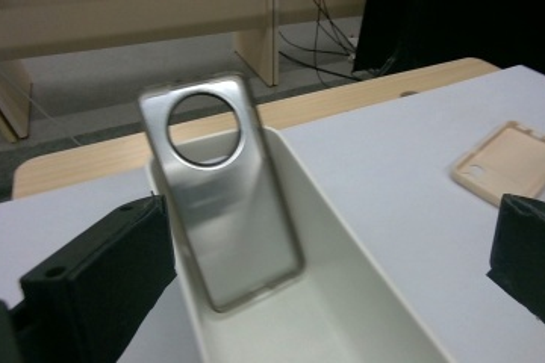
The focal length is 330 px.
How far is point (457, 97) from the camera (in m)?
0.510
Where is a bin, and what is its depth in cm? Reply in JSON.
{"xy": [318, 188], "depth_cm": 20.9}
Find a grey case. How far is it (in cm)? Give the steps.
Location: (229, 204)
Edges: (190, 83), (255, 294)
Apparent size = √((255 - 190)² + (294 - 83)²) = 221 px
True size ≈ 16.3 cm
Distance = focal length × true size / apparent size = 330 × 16.3 / 221 = 24.3 cm
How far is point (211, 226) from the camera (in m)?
0.238
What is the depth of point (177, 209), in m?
0.227
